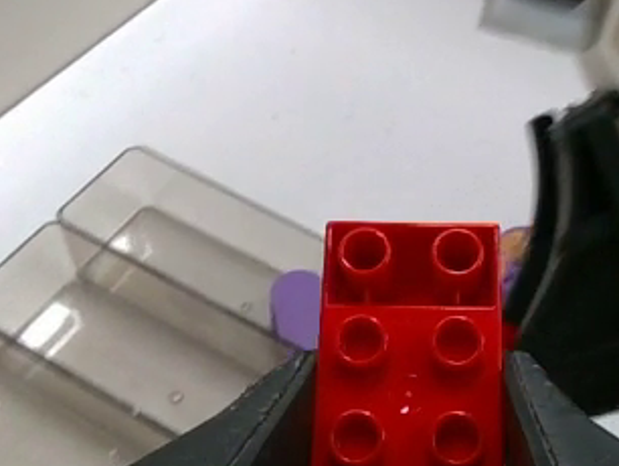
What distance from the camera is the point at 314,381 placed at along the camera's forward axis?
13.5 cm

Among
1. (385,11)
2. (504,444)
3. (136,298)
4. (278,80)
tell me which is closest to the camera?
(504,444)

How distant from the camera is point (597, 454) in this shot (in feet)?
0.287

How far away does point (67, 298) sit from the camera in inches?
21.84

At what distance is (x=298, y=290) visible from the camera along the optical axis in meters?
0.521

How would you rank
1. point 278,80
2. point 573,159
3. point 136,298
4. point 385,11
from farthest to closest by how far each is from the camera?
point 385,11
point 278,80
point 136,298
point 573,159

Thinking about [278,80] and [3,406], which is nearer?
[3,406]

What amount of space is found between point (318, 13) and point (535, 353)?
1.812ft

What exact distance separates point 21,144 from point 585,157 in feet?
1.640

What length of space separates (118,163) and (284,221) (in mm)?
122

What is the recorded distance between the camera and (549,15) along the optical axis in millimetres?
267

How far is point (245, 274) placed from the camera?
569mm

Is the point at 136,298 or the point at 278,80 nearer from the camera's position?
the point at 136,298

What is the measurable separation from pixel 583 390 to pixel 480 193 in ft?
1.207

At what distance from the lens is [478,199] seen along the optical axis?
619mm

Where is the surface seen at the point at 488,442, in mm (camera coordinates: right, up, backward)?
(28, -33, -122)

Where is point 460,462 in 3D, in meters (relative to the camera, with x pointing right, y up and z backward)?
(0.023, -0.035, -0.118)

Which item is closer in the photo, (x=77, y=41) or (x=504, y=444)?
(x=504, y=444)

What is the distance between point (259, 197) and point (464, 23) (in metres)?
0.293

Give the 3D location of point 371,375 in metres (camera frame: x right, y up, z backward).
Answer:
(0.010, -0.023, -0.129)

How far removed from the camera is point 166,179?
0.623 meters

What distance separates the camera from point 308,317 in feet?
1.664

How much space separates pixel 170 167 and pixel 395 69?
0.224m
